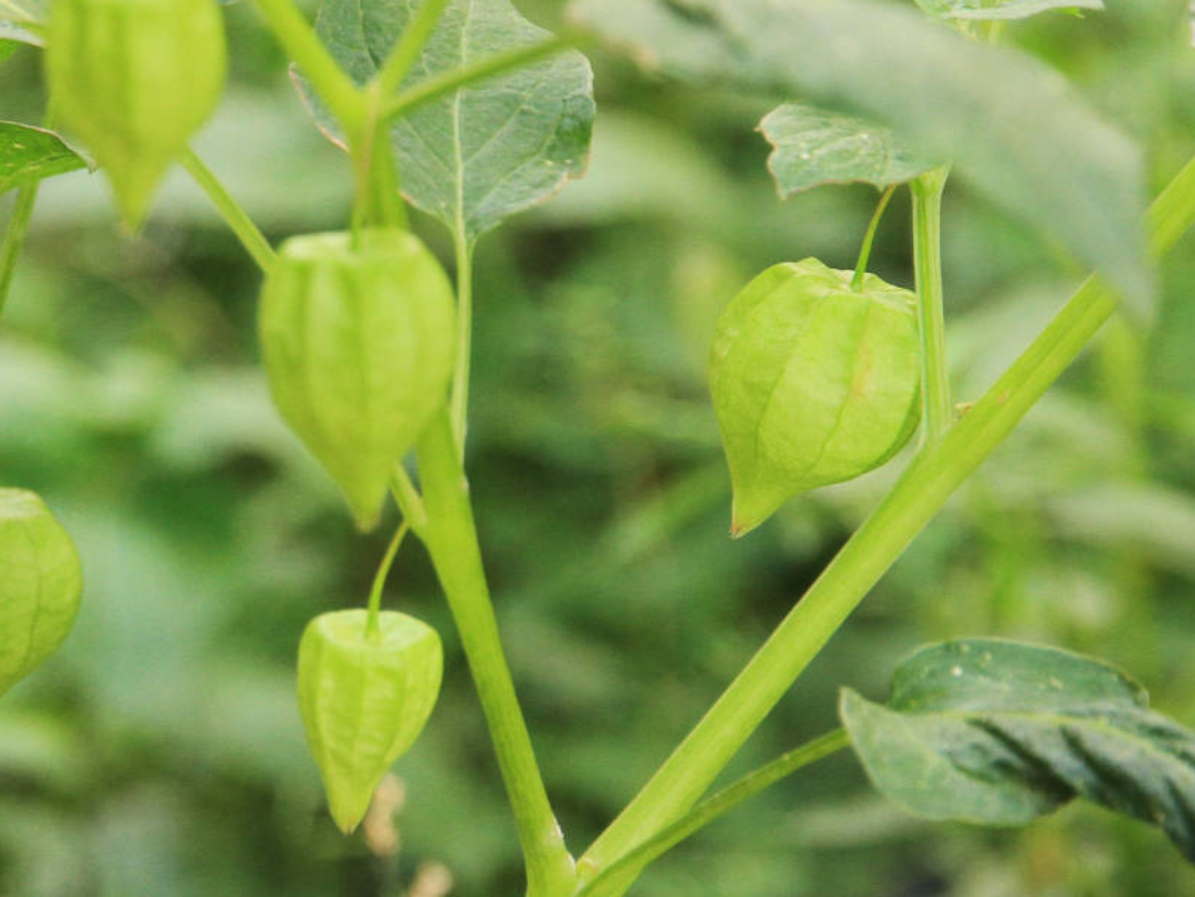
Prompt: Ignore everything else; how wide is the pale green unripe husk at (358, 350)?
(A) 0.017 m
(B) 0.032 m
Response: (A)

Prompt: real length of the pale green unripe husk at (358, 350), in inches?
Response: 1.0 in

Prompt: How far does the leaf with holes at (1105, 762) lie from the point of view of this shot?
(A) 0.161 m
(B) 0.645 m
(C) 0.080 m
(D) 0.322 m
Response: (D)

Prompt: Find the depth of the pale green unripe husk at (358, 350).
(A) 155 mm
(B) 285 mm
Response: (B)

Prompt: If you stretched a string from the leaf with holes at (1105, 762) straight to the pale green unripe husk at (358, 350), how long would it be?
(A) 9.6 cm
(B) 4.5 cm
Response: (A)

